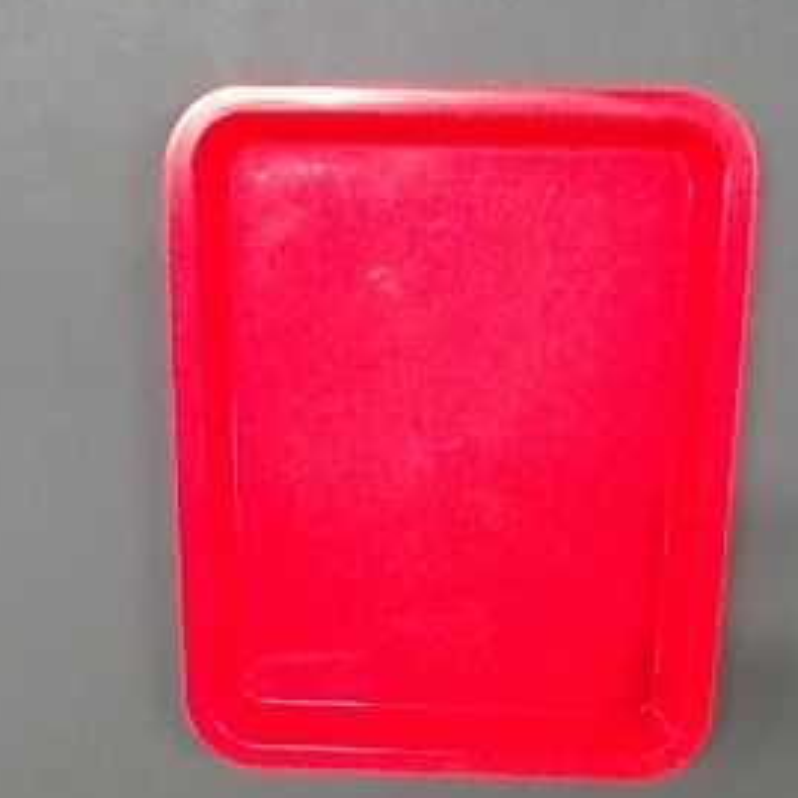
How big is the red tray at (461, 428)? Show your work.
True size ≈ 33.1 cm
Edges: (461, 90), (461, 772)
Size in the image = 772 − 90 = 682 px
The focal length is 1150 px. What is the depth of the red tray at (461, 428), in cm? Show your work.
Depth = focal length × true size / size in the image = 1150 × 33.1 / 682 = 55.8 cm
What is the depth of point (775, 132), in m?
0.528
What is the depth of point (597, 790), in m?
0.613
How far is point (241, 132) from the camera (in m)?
0.529
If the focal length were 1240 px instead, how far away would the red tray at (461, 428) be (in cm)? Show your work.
Depth = focal length × true size / size in the image = 1240 × 33.1 / 682 = 60.2 cm
